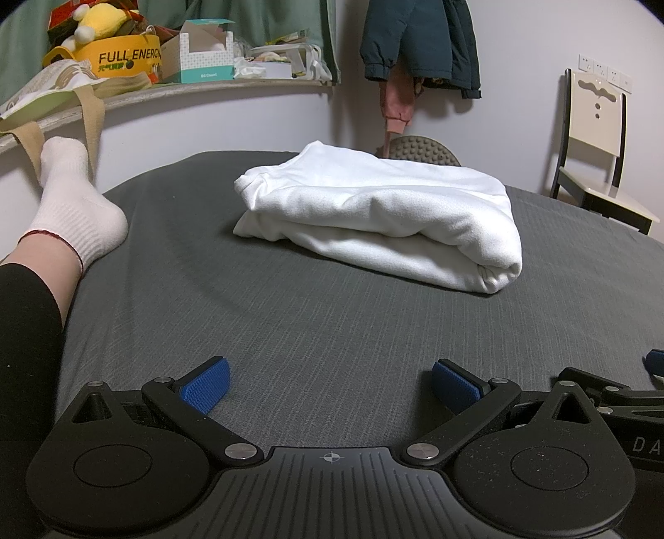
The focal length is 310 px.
> I need to know which is nearer the camera, the cluttered shelf at x=174, y=88 or the grey bed sheet at x=290, y=314. Reply in plain English.
The grey bed sheet is closer to the camera.
> The white garment at x=382, y=216 — depth? Reply in plain English.
It's roughly 22.3 cm from the lens.
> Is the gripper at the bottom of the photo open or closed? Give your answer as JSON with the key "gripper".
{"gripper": "open"}
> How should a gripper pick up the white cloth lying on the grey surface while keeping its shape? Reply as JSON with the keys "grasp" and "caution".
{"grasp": "pinch through all the layers together and lift slowly", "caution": "gripping only the top layer could make it come undone"}
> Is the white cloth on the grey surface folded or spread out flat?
Folded
> Checking: how far is the point at x=151, y=295 from my camera right now? Reply in plain English.
Approximately 20.7 cm.
